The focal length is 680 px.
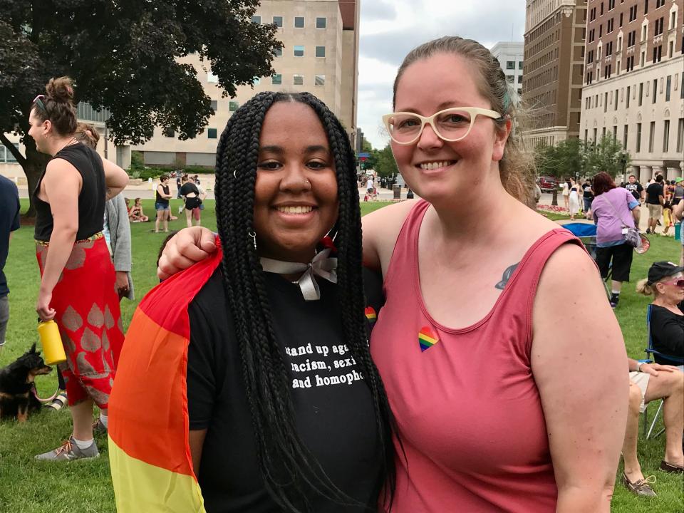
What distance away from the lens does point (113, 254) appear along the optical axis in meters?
5.91

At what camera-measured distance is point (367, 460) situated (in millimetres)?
1903

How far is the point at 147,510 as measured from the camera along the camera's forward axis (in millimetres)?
1666

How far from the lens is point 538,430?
5.73 ft

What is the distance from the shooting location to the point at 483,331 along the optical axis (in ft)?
6.02

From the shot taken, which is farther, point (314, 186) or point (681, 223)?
point (681, 223)

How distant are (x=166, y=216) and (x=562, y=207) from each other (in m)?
20.3

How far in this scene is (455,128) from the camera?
1.93 meters

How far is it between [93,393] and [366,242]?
117 inches

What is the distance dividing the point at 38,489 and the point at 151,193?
37878mm

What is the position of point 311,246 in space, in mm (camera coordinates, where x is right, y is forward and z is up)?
(-89, 1957, 28)

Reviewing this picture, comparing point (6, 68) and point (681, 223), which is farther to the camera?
point (6, 68)

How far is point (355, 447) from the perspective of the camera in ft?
6.11

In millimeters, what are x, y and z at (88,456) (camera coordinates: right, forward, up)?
(-1832, 4918, -1445)

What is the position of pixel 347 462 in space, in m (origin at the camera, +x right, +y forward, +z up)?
(0.01, 1.84, -0.56)

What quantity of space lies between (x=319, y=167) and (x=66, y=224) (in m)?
2.92

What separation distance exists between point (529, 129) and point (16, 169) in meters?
57.5

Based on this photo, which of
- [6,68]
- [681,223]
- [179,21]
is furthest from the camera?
[179,21]

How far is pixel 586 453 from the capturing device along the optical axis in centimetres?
171

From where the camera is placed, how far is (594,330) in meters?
1.67

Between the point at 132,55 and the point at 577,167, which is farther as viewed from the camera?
the point at 577,167

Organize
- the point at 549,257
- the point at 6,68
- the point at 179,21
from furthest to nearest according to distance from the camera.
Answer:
the point at 179,21 → the point at 6,68 → the point at 549,257

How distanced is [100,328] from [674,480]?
4.39m
